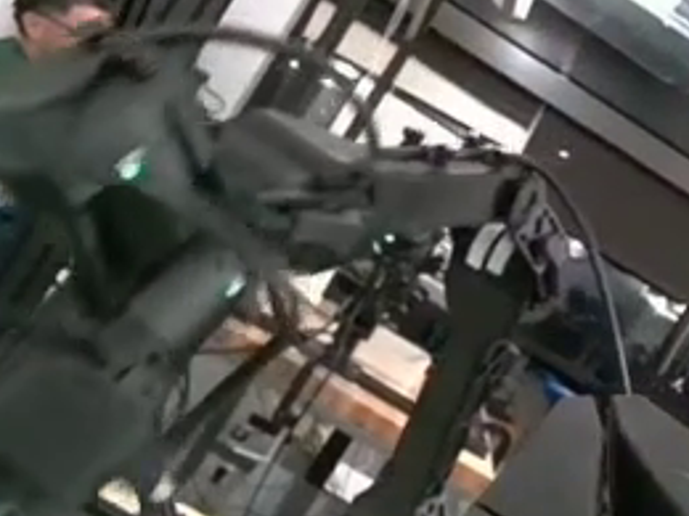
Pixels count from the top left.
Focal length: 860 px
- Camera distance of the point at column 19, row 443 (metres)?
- 0.316 m.
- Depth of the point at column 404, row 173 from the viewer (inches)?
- 16.4 in.
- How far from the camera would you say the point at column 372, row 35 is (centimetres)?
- 355.9 cm.
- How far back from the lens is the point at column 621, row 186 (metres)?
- 3.790 m.
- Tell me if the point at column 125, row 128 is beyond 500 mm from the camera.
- Nope.
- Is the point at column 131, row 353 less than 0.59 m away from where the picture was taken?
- Yep.
